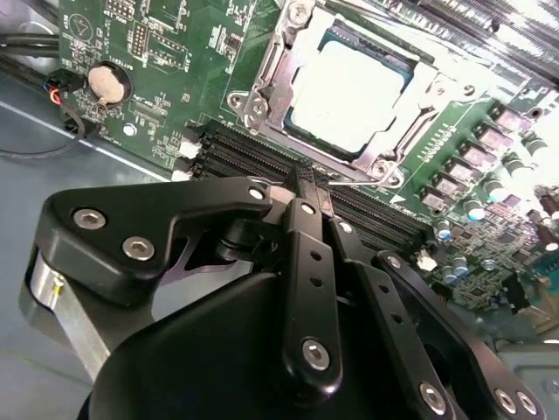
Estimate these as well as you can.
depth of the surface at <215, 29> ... 159 millimetres
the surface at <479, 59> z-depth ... 143 millimetres
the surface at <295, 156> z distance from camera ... 191 millimetres
